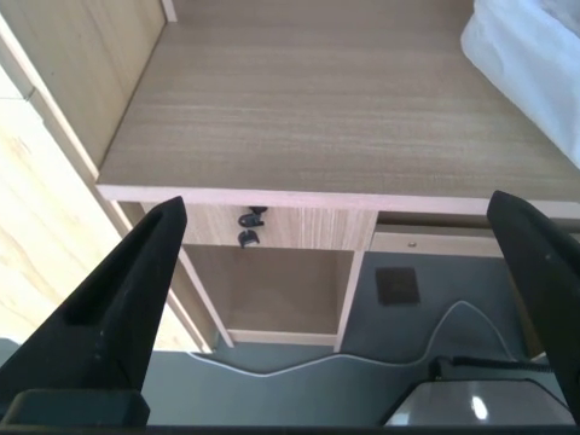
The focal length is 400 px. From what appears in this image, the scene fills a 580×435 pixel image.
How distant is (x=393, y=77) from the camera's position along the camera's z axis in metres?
0.521

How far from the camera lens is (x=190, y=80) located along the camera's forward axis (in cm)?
51.9

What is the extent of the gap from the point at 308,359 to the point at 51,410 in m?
0.959

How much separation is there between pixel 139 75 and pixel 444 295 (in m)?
0.897

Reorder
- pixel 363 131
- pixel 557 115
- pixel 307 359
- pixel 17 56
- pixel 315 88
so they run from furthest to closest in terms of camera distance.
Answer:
1. pixel 307 359
2. pixel 315 88
3. pixel 363 131
4. pixel 557 115
5. pixel 17 56

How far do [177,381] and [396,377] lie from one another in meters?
0.518

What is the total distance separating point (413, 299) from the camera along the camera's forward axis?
3.458 ft

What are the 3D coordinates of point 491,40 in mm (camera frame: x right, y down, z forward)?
(237, -208, 473)

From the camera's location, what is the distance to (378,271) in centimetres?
110.4

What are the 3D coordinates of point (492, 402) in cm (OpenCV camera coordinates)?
(46.3, 42.5, 90.2)

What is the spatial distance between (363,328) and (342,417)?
21.5 cm

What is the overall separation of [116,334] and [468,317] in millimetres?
1085

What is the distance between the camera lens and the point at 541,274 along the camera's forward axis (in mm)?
101

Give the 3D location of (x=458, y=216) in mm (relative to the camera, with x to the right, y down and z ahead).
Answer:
(208, 0, 494)

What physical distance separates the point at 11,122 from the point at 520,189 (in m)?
0.492

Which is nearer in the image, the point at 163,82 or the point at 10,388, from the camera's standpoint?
the point at 10,388

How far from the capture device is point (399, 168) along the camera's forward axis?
430mm

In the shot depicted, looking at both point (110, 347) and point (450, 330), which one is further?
point (450, 330)

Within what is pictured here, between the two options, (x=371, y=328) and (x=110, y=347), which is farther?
(x=371, y=328)

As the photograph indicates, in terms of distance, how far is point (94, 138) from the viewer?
1.402 feet

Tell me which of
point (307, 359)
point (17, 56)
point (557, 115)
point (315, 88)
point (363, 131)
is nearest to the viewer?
point (17, 56)

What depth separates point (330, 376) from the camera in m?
0.944

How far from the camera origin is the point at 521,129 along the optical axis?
463 millimetres
